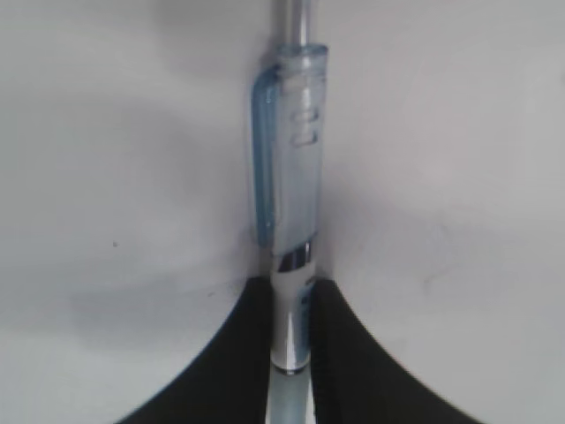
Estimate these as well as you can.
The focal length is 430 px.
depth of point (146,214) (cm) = 10
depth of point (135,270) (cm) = 11
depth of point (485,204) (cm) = 11
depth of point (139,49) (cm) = 9
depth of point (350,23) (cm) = 9
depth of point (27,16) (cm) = 8
